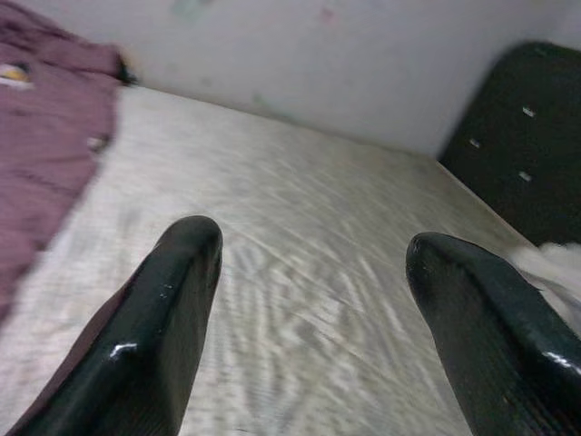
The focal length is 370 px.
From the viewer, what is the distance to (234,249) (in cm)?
68.2

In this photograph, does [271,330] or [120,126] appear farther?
[120,126]

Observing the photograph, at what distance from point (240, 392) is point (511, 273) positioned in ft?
1.480

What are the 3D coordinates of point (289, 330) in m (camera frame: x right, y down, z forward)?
(-0.006, 0.173, 0.567)

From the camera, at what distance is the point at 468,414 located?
2.95 inches

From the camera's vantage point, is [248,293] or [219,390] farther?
[248,293]

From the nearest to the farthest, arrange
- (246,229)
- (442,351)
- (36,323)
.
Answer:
(442,351), (36,323), (246,229)

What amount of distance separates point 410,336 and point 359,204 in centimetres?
44.0

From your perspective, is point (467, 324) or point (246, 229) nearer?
point (467, 324)

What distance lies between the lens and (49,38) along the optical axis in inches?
40.45

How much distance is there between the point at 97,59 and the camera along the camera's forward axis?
104.2 cm

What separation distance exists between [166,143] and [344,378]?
2.291ft

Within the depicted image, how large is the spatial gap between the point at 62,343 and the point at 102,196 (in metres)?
0.319

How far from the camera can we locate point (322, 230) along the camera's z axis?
0.838 meters

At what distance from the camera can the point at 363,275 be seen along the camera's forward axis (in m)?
0.746

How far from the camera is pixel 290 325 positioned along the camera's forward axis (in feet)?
1.887

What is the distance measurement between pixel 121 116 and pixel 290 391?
32.49 inches

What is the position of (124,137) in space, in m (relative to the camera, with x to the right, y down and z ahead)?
(-0.405, -0.192, 0.888)

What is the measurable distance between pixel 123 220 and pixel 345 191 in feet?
1.991

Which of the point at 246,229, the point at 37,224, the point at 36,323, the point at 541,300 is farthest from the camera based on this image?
the point at 246,229

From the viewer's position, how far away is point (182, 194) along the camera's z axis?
0.773 metres

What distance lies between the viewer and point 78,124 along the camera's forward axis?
811 mm

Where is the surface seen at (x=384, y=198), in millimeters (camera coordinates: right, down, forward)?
(273, -56, 1106)
